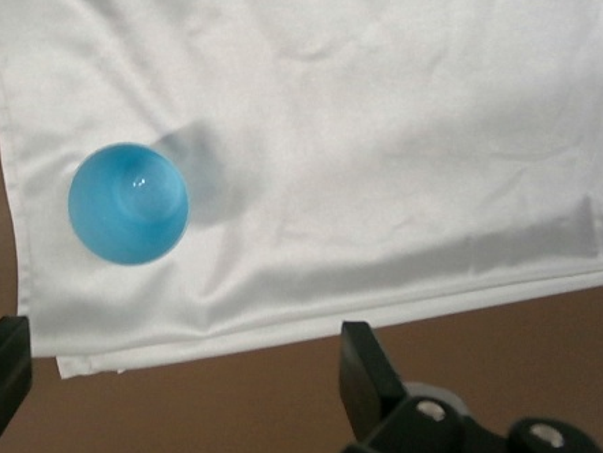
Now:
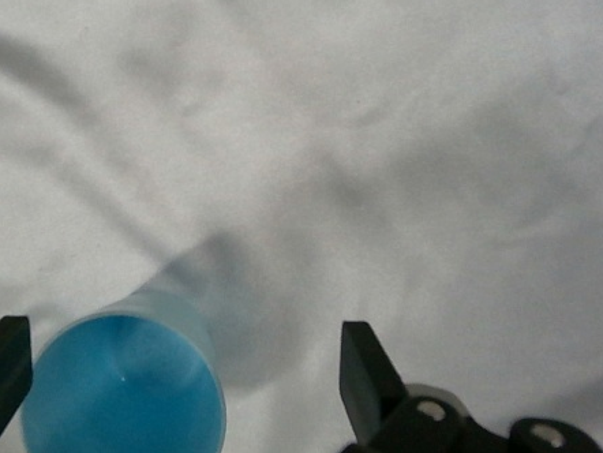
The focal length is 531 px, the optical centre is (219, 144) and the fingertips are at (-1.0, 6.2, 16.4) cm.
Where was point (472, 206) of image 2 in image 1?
[376, 127]
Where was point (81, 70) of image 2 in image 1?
out of view
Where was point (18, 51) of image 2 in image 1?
out of view
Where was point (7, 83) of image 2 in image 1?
out of view
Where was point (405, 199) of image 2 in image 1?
[332, 116]
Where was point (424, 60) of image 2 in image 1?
[361, 21]
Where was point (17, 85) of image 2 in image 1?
out of view
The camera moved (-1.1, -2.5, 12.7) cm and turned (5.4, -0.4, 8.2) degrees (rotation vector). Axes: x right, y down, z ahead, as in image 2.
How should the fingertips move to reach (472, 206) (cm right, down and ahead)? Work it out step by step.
Match in image 1: (376, 127)
Lens distortion: small
Corrected for the turn = (376, 127) rotated by (-5.4, 0.4, -8.2) degrees = (379, 154)
Parallax in x = 379 - 472 = -93 px
Pixels from centre = 379 - 219 = 160 px
Depth = (focal length * move right - pixels from centre * move ahead) / parallax = (531 * (-1.1) - 160 * 12.7) / (-93) = (-584.1 - 2032) / (-93) = -2616.1 / (-93) = 28.1 cm
Right of the camera = (x - centre x) * depth / focal length = (472 - 219) * 28.1 / 531 = 13.4 cm
Down from the camera = (y - centre y) * depth / focal length = (206 - 144) * 28.1 / 531 = 3.3 cm
Offset = (right, down, depth) - fingertips = (13.4, 3.3, 28.1) - (-1.0, 6.2, 16.4) = (14.4, -2.9, 11.7) cm
Between the fingers? no
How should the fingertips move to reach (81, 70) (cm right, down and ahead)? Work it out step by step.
Match in image 1: out of view, so can't triangulate
Estimated depth: about 28.2 cm
Right of the camera = (x - centre x) * depth / focal length = (81 - 219) * 28.2 / 531 = -7.3 cm
Down from the camera = (y - centre y) * depth / focal length = (70 - 144) * 28.2 / 531 = -3.9 cm
Offset = (right, down, depth) - fingertips = (-7.3, -3.9, 28.2) - (-1.0, 6.2, 16.4) = (-6.3, -10.1, 11.8) cm
Between the fingers? no
